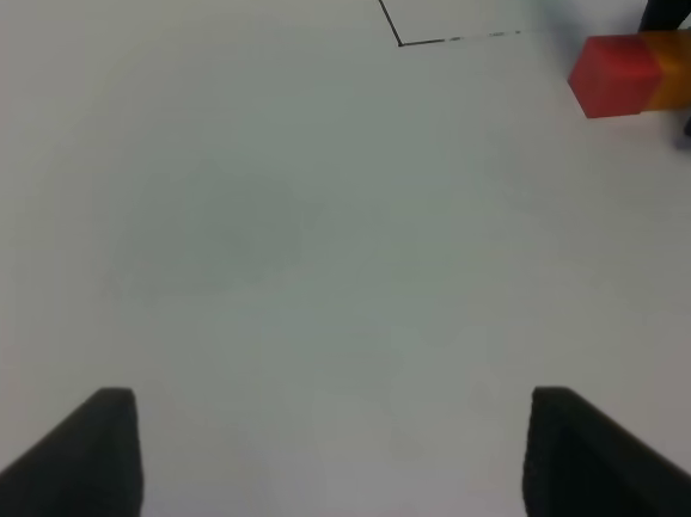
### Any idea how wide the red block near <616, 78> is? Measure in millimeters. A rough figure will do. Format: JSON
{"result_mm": 61}

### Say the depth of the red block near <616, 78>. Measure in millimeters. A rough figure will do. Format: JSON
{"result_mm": 469}

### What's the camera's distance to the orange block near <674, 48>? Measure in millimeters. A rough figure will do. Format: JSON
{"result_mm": 479}

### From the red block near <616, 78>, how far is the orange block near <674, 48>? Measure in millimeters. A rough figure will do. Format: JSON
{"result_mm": 49}

